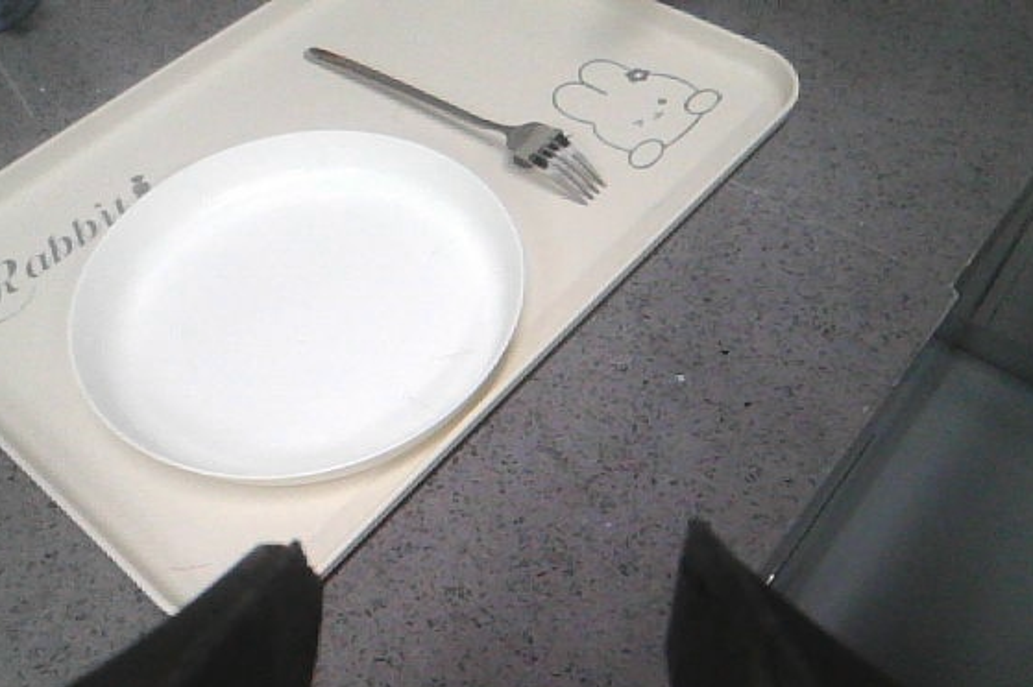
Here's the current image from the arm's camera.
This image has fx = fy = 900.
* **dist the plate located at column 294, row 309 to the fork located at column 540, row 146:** 14cm
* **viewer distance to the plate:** 38cm
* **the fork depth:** 42cm
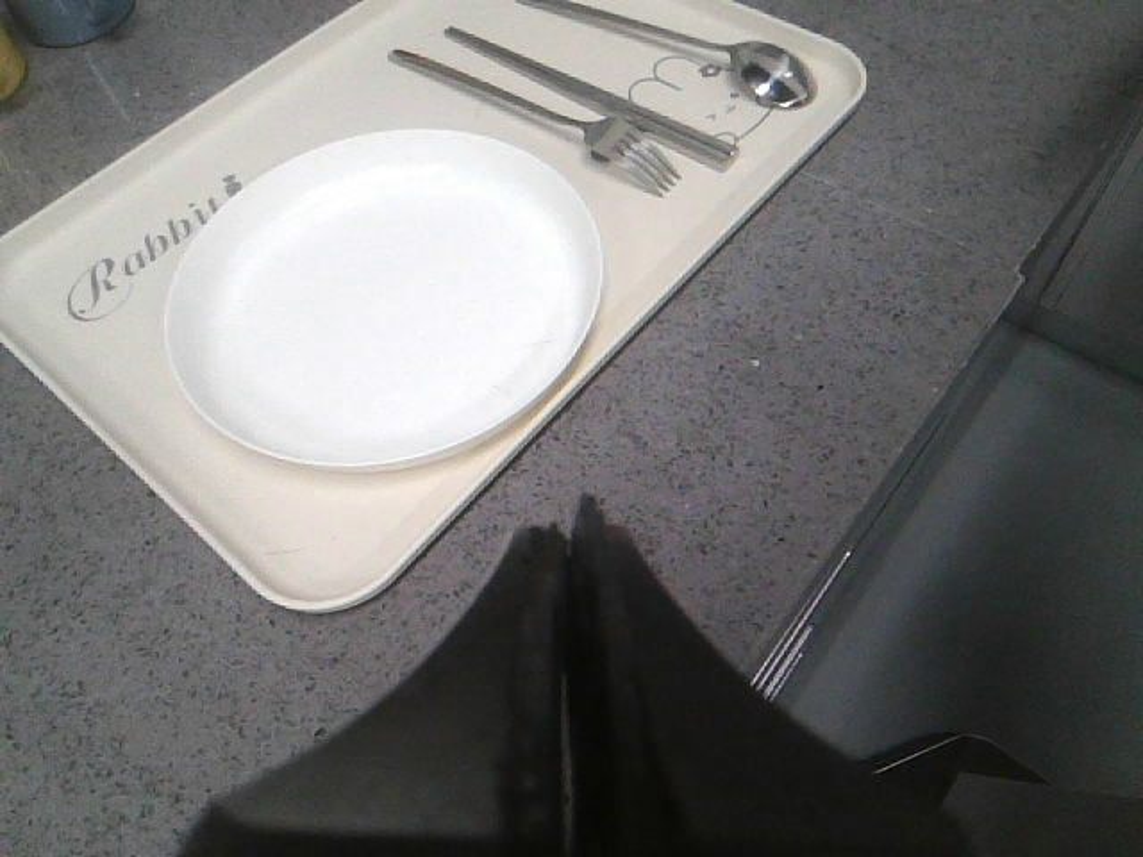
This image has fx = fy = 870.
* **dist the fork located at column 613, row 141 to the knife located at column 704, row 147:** 4cm
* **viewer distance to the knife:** 42cm
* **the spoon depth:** 45cm
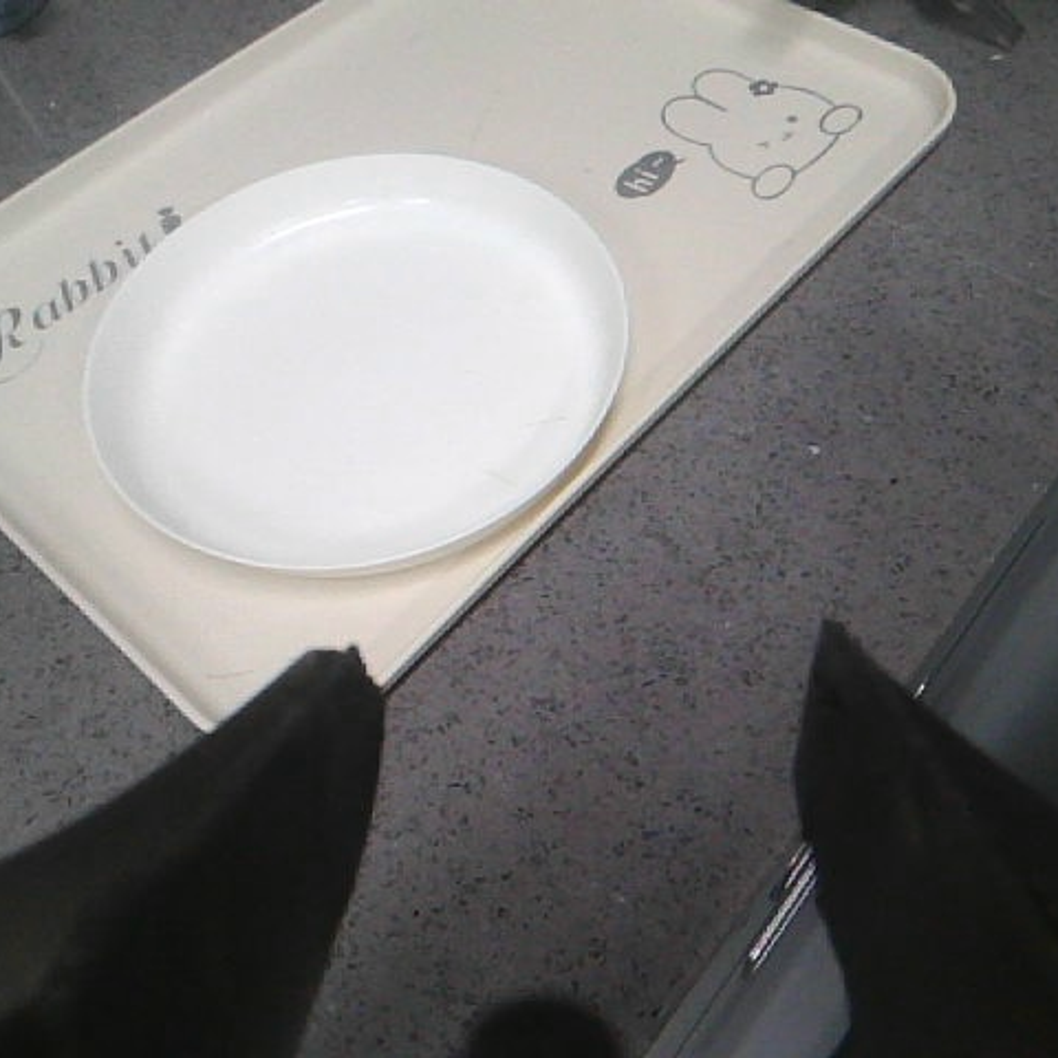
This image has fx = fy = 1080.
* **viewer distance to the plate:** 38cm
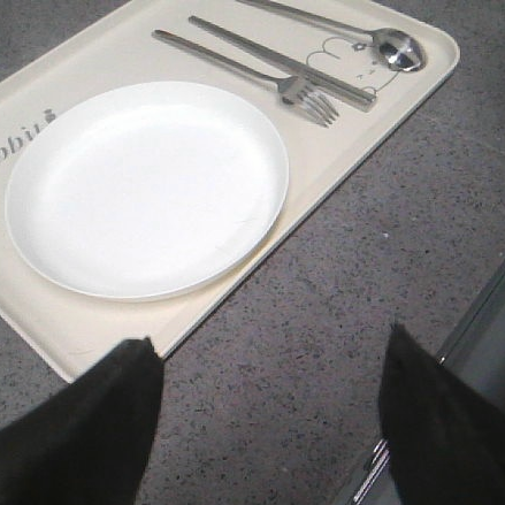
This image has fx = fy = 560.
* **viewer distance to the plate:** 39cm
